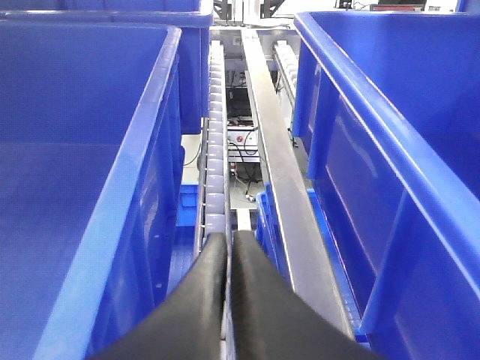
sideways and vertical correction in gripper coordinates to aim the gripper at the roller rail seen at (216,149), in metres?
Left by 0.015 m / down by 0.103 m
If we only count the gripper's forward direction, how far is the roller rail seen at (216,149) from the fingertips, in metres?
About 0.396 m
